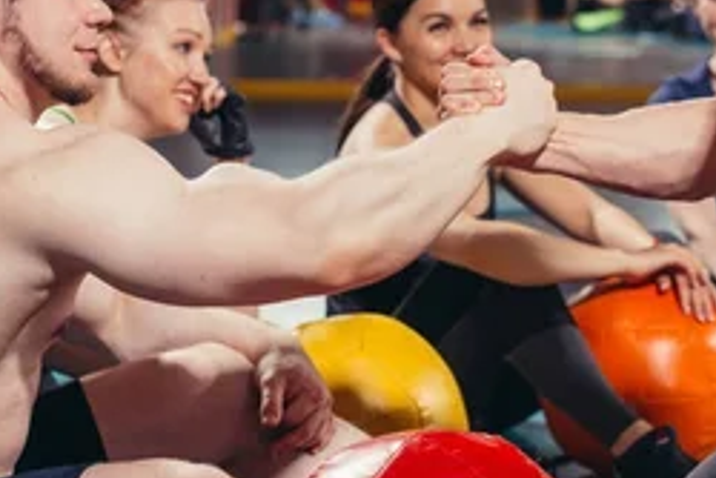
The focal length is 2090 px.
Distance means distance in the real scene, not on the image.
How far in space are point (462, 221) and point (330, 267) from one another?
1804 mm

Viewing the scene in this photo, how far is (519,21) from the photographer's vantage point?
66.8 feet

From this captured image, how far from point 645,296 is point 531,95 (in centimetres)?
150

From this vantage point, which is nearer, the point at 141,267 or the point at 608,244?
the point at 141,267

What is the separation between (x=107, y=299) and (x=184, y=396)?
0.30 meters

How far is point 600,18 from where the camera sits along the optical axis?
2009cm

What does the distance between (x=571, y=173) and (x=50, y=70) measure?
2.91 feet

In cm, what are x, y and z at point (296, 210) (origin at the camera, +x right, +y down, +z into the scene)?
(-8, -4, 269)

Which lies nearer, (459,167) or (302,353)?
(459,167)

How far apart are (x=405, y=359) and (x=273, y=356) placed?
2.18ft

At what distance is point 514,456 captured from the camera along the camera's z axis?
10.7ft

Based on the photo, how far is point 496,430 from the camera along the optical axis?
4865 mm

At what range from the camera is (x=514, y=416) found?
4.79 meters

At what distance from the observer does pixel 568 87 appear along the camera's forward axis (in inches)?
577

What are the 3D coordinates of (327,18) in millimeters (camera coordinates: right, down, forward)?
(-274, -1995, 18854)

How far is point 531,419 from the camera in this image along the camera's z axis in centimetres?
515

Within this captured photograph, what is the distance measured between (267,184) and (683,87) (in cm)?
254

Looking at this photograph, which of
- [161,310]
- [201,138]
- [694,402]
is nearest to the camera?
[161,310]

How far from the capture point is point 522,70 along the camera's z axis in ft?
10.6

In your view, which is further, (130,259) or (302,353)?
(302,353)

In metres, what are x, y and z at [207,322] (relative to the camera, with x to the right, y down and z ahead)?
(-0.26, 0.14, 3.64)

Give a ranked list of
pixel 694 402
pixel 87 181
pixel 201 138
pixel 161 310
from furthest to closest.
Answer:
pixel 201 138 > pixel 694 402 > pixel 161 310 > pixel 87 181

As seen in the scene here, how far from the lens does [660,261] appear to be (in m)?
4.53
